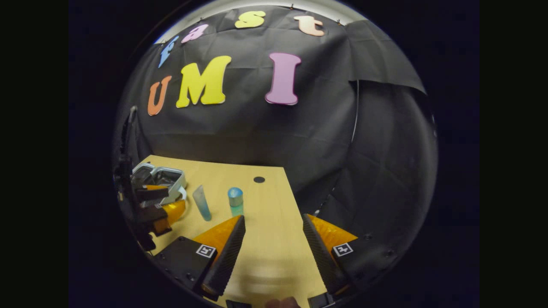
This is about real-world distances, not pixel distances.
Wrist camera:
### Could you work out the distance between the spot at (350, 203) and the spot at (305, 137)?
23.3 inches

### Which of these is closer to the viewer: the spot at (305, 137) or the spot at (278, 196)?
the spot at (278, 196)

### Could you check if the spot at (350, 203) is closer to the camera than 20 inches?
no

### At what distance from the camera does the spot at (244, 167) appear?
32.3 inches

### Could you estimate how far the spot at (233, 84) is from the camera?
23.8 inches

